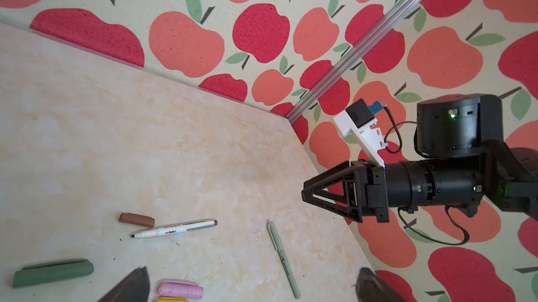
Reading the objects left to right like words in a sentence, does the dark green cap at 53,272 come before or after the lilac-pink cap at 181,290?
Before
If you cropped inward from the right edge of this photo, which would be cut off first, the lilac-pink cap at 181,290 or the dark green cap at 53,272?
The lilac-pink cap
